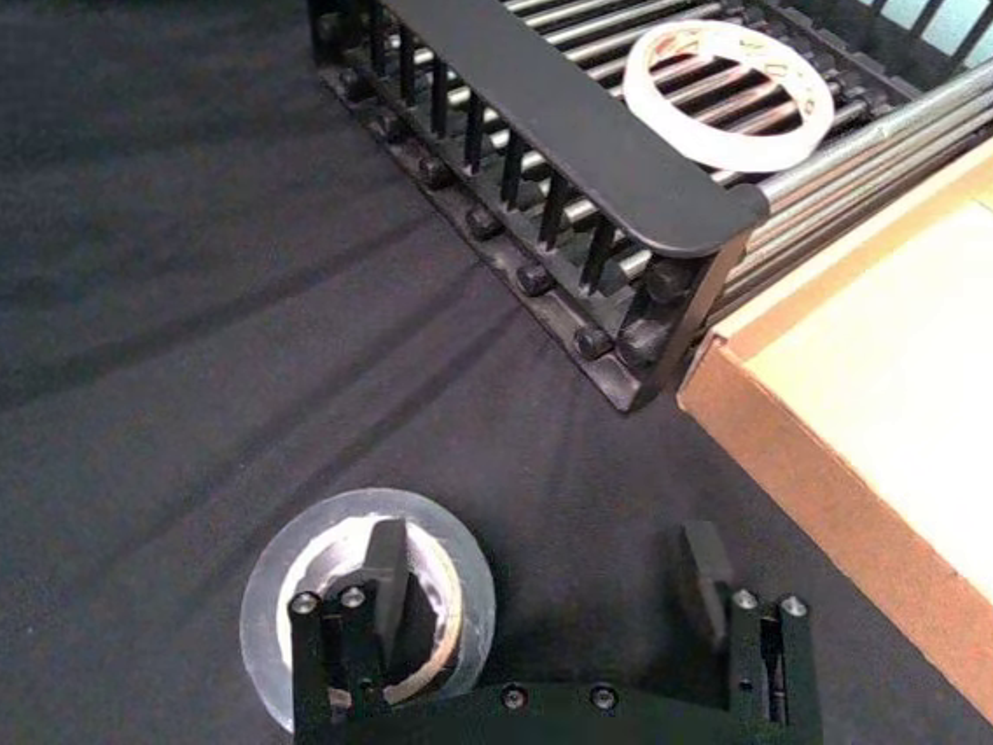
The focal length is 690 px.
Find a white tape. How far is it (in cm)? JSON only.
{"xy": [735, 151], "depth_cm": 28.0}
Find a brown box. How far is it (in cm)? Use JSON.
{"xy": [890, 387], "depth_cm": 24.6}
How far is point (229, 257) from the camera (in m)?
0.250
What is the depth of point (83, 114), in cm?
28.5
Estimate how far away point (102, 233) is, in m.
0.250
